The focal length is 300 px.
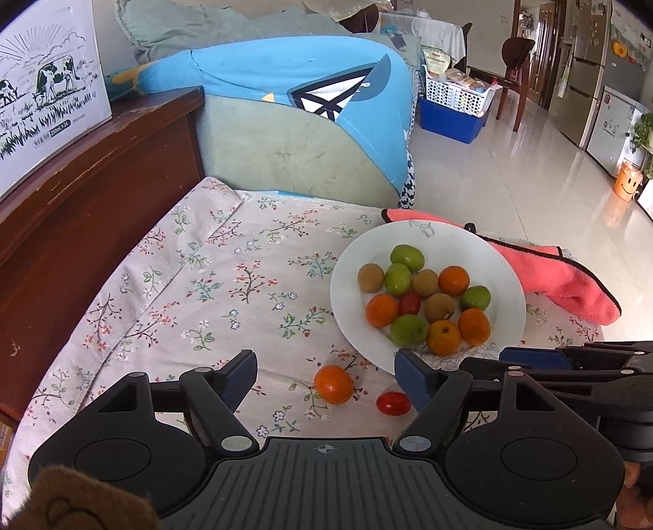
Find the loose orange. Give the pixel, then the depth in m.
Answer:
(334, 384), 0.218 m

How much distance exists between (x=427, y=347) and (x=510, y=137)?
2249 mm

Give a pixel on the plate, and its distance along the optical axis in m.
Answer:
[505, 322], 0.266 m

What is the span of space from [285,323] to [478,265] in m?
0.23

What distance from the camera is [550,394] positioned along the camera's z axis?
0.228 ft

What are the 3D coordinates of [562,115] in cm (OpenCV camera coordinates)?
(265.6, -188.5, 227.0)

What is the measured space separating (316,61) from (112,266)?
1.153ft

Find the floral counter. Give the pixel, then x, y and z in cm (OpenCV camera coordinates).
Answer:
(228, 285), at (-10.9, 0.4, 32.5)

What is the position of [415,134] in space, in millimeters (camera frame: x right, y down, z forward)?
(513, -852, 1565)

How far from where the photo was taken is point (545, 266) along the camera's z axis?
0.953 feet

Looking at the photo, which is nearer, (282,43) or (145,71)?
(282,43)

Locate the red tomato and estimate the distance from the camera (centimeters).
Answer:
[392, 403], 21.7 centimeters

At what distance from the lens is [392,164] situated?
39.5 centimetres

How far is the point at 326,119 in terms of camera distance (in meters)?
0.36

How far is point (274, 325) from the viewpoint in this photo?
0.946 ft

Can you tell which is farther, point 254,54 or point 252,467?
point 254,54

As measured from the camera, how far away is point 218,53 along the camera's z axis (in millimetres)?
324

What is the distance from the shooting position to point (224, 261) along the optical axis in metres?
0.35

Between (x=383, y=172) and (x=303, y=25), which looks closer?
(x=383, y=172)

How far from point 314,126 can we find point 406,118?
4.94 inches

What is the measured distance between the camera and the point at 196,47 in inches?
20.21
